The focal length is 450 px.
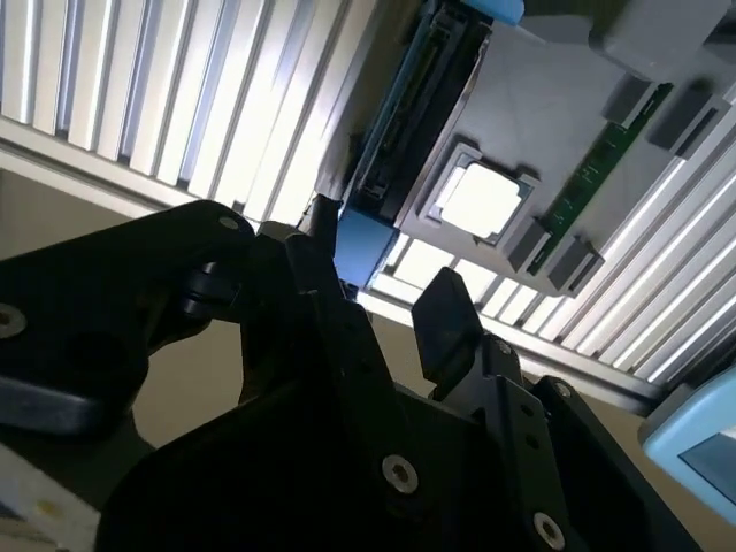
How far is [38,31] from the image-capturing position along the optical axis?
0.266 metres

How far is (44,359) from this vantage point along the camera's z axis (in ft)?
0.189

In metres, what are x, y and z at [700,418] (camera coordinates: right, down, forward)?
(0.273, 0.113, 0.369)

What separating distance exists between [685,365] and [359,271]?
0.372m

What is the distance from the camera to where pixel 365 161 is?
0.157 meters

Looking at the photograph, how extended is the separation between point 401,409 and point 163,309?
4.8 cm

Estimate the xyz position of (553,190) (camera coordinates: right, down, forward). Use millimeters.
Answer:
(125, -61, 305)

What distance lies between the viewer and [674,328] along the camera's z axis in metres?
0.374

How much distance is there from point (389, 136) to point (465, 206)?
0.161 meters

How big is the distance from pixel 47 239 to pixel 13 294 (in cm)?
33.8

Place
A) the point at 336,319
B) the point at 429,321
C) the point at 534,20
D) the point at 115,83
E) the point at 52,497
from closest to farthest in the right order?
the point at 52,497
the point at 336,319
the point at 429,321
the point at 534,20
the point at 115,83

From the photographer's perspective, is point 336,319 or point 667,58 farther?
point 667,58

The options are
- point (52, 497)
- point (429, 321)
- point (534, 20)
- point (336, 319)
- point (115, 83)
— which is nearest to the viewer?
point (52, 497)

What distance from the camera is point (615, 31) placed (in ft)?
0.459

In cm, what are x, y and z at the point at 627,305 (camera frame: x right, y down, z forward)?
(20.8, 2.0, 36.3)

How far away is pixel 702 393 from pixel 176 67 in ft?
1.490

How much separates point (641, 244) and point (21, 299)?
37.2 cm

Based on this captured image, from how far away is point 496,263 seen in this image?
33.4 centimetres

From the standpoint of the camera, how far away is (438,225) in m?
0.311

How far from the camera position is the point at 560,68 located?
0.266 m

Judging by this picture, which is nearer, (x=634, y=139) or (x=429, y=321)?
(x=429, y=321)

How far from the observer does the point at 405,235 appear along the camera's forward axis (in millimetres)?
332

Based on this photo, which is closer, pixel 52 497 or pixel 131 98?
pixel 52 497
